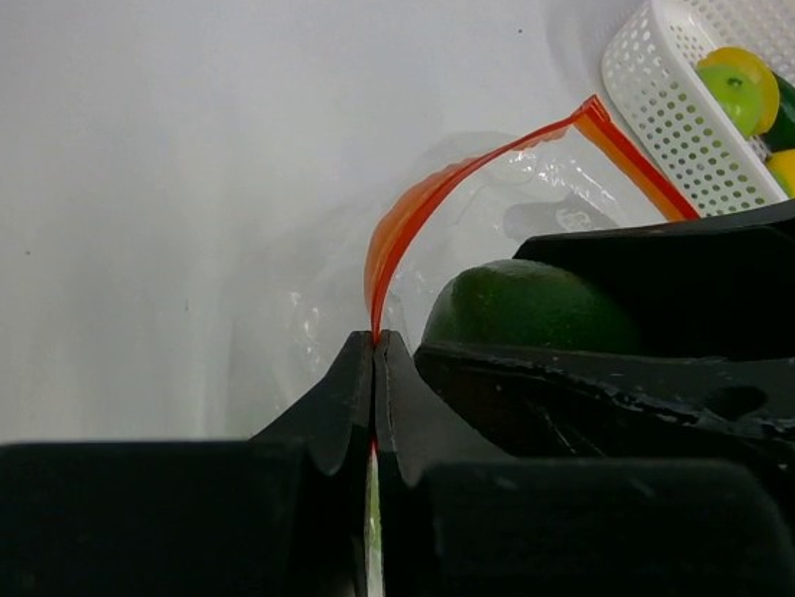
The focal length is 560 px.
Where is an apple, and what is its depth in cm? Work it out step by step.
Pixel: (739, 97)
Endpoints: (715, 64), (760, 123)
Size in pixels = √((760 - 715)² + (123 - 64)²) = 74 px
True size ≈ 6.2 cm
Depth = focal length · true size / size in pixels = 560 · 6.2 / 74 = 46.9 cm
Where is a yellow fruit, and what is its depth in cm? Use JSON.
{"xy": [739, 58], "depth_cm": 51.2}
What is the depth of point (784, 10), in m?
0.55
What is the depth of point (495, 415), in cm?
13.4
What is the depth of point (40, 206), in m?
0.30
